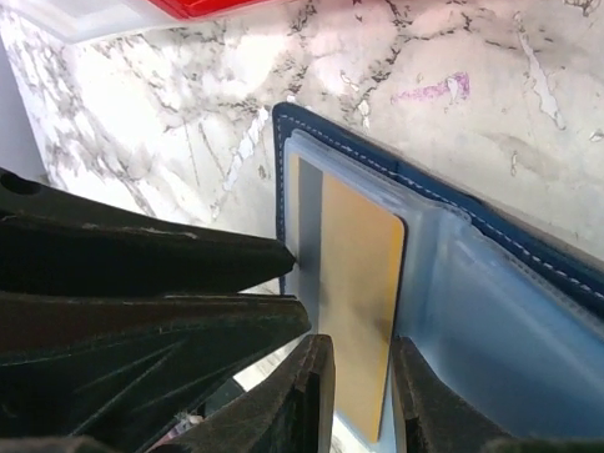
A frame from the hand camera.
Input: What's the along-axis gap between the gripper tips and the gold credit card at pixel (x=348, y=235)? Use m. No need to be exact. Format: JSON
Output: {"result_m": 0.03}
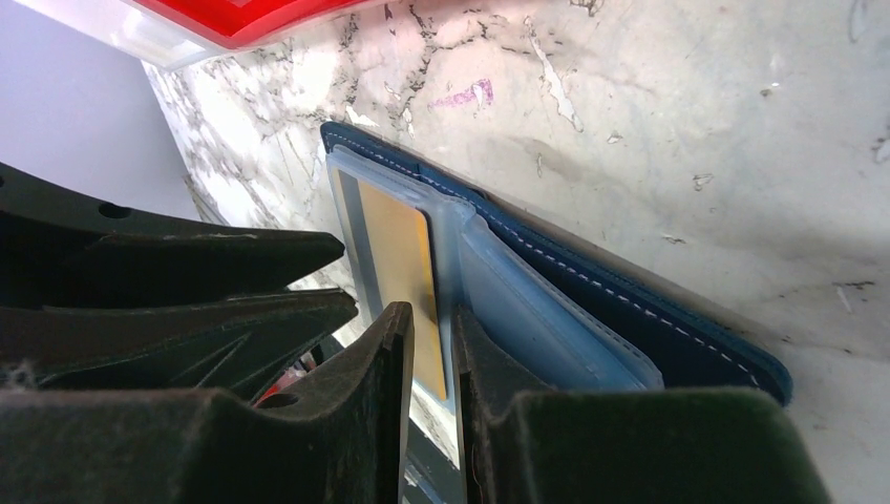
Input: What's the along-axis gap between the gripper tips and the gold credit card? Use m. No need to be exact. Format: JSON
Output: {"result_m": 0.02}
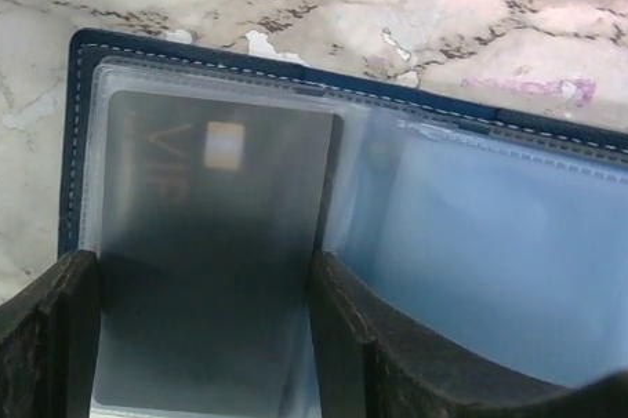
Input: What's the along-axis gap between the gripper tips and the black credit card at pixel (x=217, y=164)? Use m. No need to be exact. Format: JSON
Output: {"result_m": 0.01}
